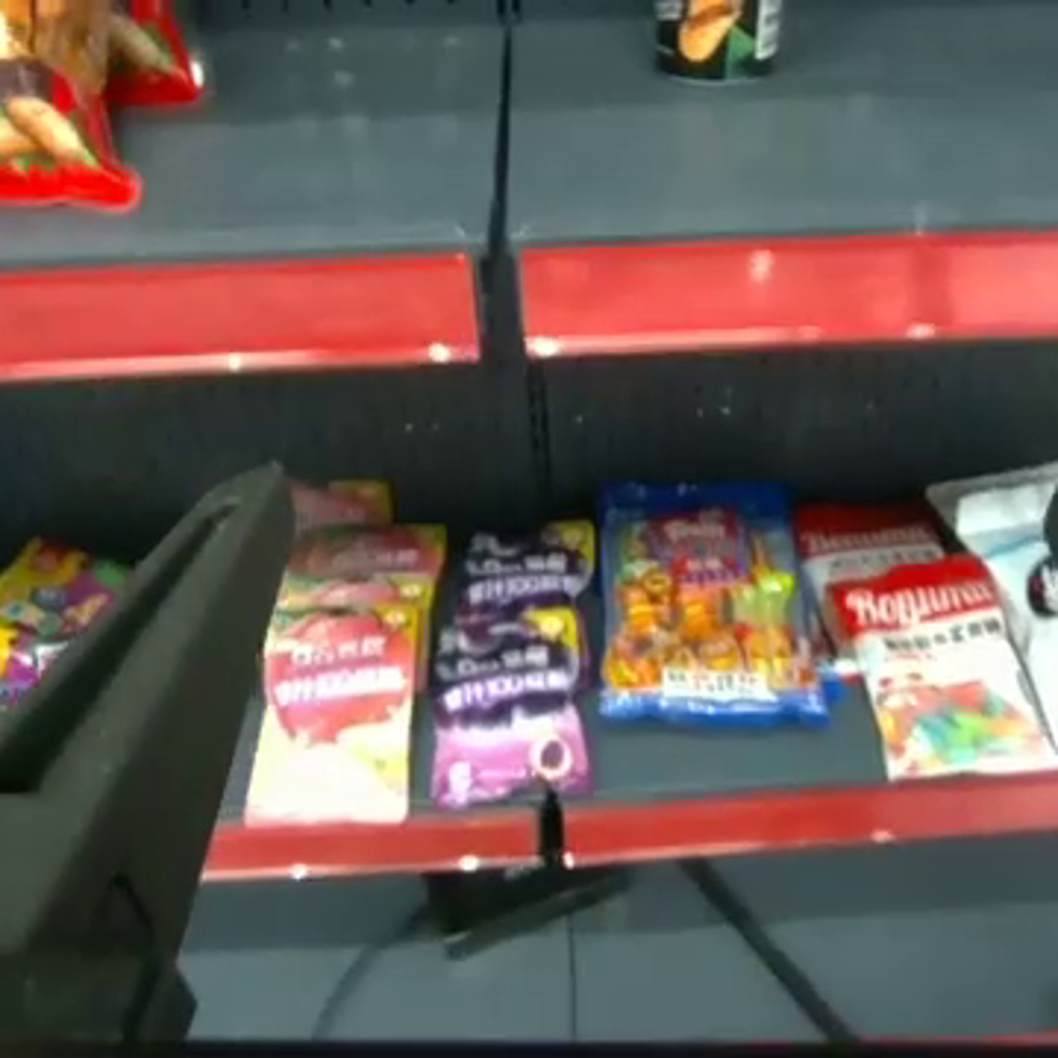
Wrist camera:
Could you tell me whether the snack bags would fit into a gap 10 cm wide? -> no
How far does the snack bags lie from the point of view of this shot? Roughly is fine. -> ~73 cm
